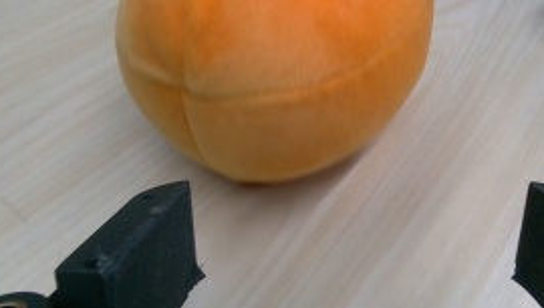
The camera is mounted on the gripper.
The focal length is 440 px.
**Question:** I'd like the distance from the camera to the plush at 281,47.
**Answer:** approximately 14.2 cm

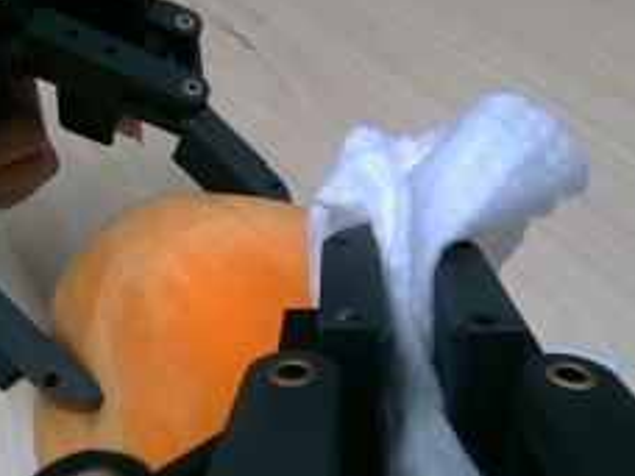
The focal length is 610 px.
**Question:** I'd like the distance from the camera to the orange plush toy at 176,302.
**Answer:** approximately 11.1 cm

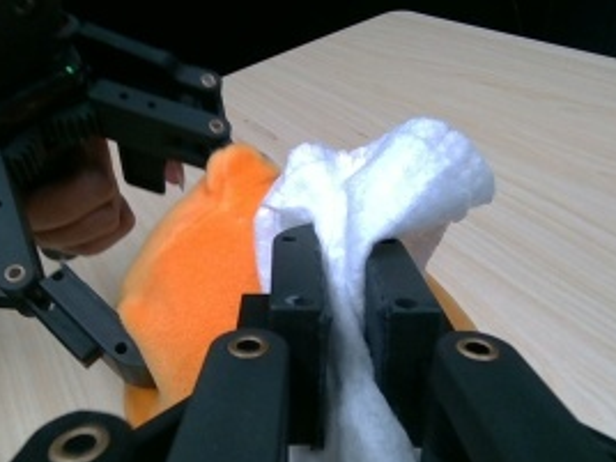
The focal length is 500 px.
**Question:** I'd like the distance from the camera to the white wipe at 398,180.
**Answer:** approximately 9.1 cm

